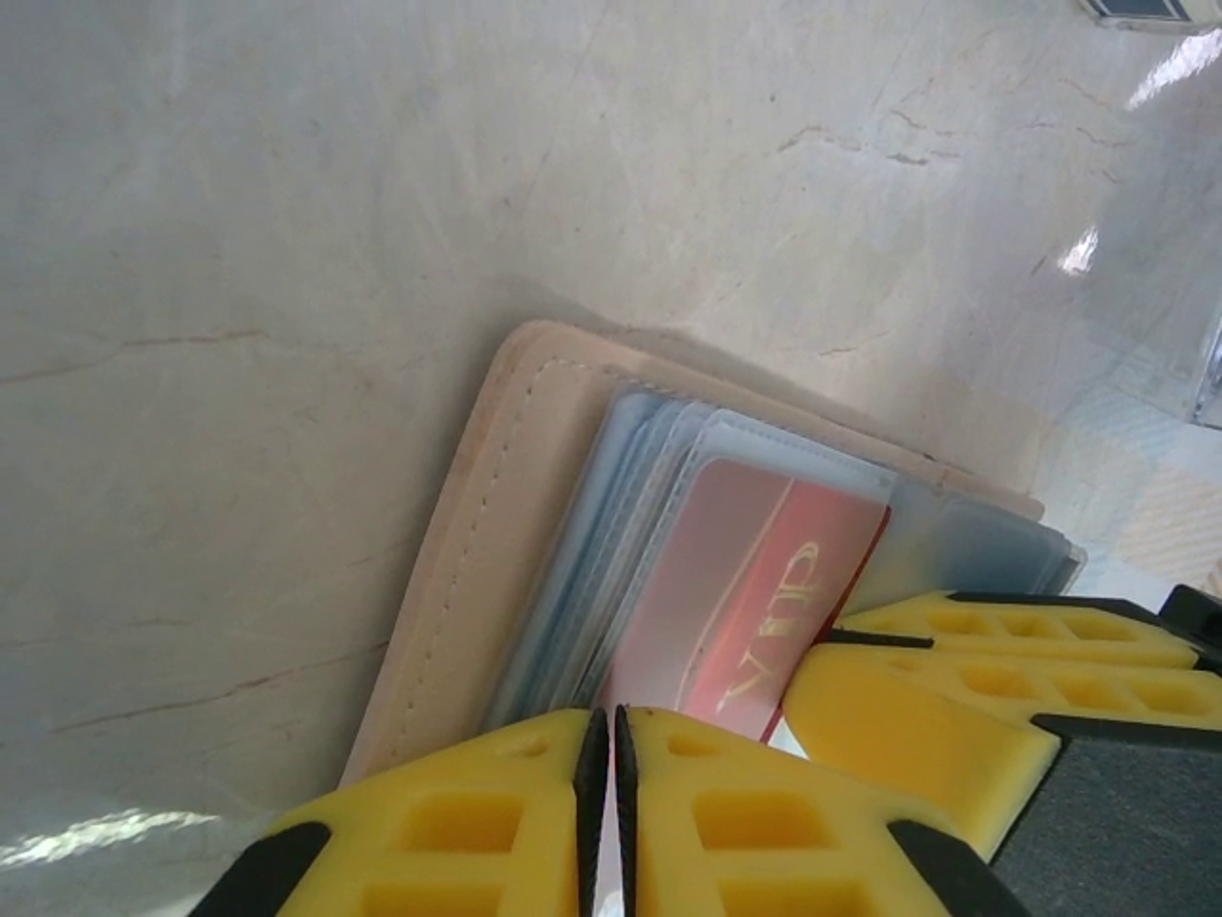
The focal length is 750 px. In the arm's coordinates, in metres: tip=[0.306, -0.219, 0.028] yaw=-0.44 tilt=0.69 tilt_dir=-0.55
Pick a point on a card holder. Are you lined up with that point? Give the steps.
Card holder: at (480, 553)
Spot straight below the gripper: (547, 687)
Offset right in the picture ≈ -0.009 m
Offset up in the picture ≈ 0.029 m
Picture right, in the arm's axes = (cos(yaw), sin(yaw)) = (cos(-0.44), sin(-0.44)) = (0.905, -0.426)
Picture up, in the arm's axes = (-sin(yaw), cos(yaw)) = (0.426, 0.905)
Move = offset right * picture right + offset up * picture up = -0.009 * (0.905, -0.426) + 0.029 * (0.426, 0.905) = (0.004, 0.030) m
Goal = tip + move = (0.306, -0.219) + (0.004, 0.030) = (0.310, -0.189) m
Distance to move = sqrt(0.004^2 + 0.030^2) = 0.030 m
Lined up (within 0.02 m)? 0.030 >= 0.02, so no
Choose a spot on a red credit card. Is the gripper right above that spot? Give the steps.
Red credit card: at (745, 593)
Spot straight below the gripper: (547, 687)
Offset right in the picture ≈ 0.029 m
Offset up in the picture ≈ 0.006 m
Picture right, in the arm's axes = (cos(yaw), sin(yaw)) = (cos(-0.44), sin(-0.44)) = (0.905, -0.426)
Picture up, in the arm's axes = (-sin(yaw), cos(yaw)) = (0.426, 0.905)
Move = offset right * picture right + offset up * picture up = 0.029 * (0.905, -0.426) + 0.006 * (0.426, 0.905) = (0.029, -0.007) m
Goal = tip + move = (0.306, -0.219) + (0.029, -0.007) = (0.335, -0.226) m
Distance to move = sqrt(0.029^2 + (-0.007)^2) = 0.030 m
Lined up (within 0.02 m)? 0.030 >= 0.02, so no
